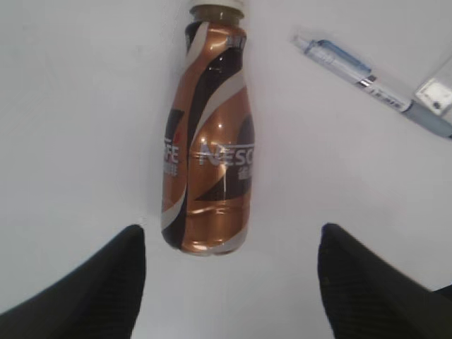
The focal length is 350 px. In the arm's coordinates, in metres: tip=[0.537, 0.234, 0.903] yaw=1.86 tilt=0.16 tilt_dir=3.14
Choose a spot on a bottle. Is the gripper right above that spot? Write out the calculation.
Bottle: at (209, 133)
Going straight down, the gripper lands at: (224, 182)
Offset right in the picture: about -0.008 m
Offset up in the picture: about 0.029 m
Picture right, in the arm's axes = (cos(yaw), sin(yaw)) = (cos(1.86), sin(1.86)) = (-0.285, 0.958)
Picture up, in the arm's axes = (-sin(yaw), cos(yaw)) = (-0.958, -0.285)
Move = offset right * picture right + offset up * picture up = -0.008 * (-0.285, 0.958) + 0.029 * (-0.958, -0.285) = (-0.026, -0.016) m
New position = tip + move = (0.537, 0.234) + (-0.026, -0.016) = (0.511, 0.218) m
Length of the move = sqrt((-0.026)^2 + (-0.016)^2) = 0.031 m
Lined up (within 0.02 m)? 0.031 >= 0.02, so no
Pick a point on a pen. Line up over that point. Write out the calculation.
Pen: at (322, 52)
Going straight down, the gripper lands at: (224, 182)
Offset right in the picture: about 0.069 m
Offset up in the picture: about 0.077 m
Picture right, in the arm's axes = (cos(yaw), sin(yaw)) = (cos(1.86), sin(1.86)) = (-0.285, 0.958)
Picture up, in the arm's axes = (-sin(yaw), cos(yaw)) = (-0.958, -0.285)
Move = offset right * picture right + offset up * picture up = 0.069 * (-0.285, 0.958) + 0.077 * (-0.958, -0.285) = (-0.093, 0.044) m
New position = tip + move = (0.537, 0.234) + (-0.093, 0.044) = (0.444, 0.278) m
Length of the move = sqrt((-0.093)^2 + 0.044^2) = 0.103 m
Lined up before the move (within 0.02 m)? 0.103 >= 0.02, so no
